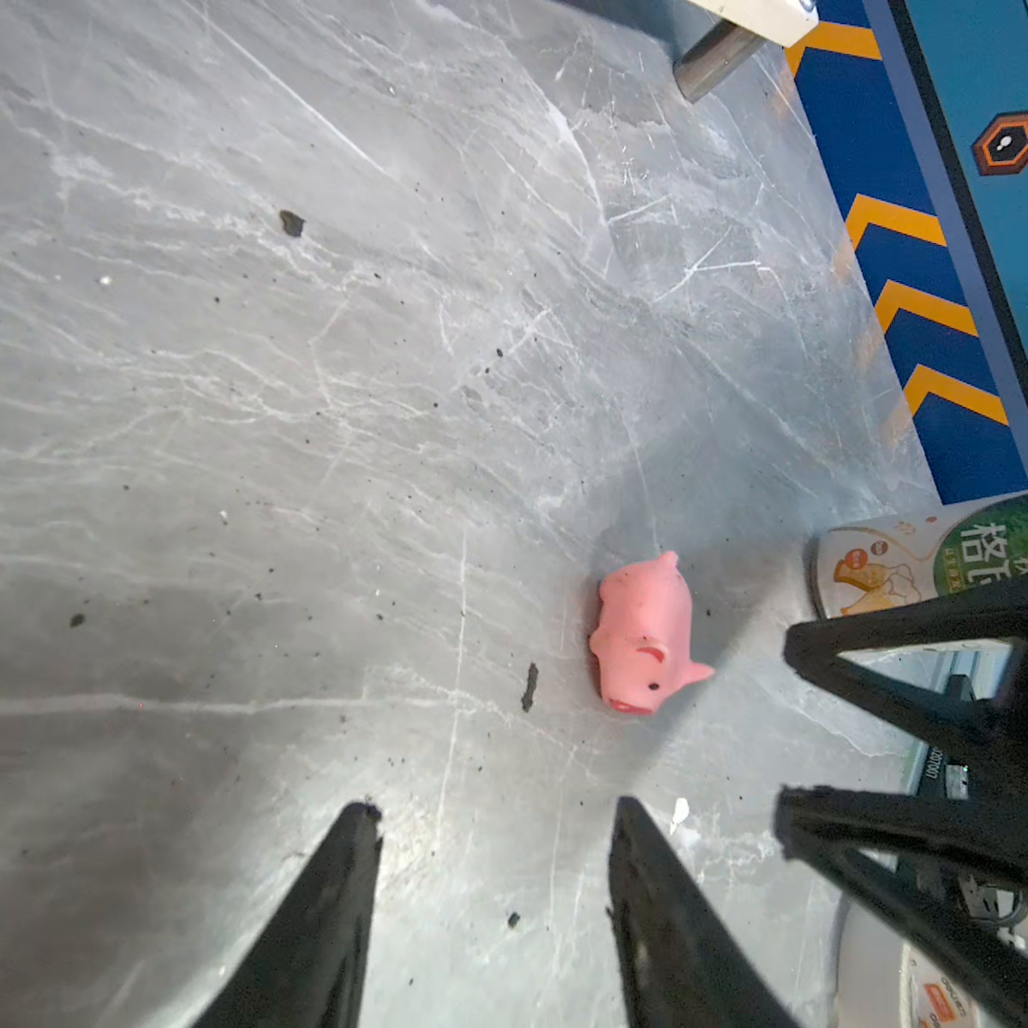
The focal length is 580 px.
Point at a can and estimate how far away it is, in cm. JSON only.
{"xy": [888, 562], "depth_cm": 27.8}
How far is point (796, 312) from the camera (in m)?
0.381
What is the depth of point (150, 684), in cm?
11.4
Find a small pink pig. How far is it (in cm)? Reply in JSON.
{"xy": [643, 636], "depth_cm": 17.9}
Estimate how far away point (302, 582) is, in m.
0.137
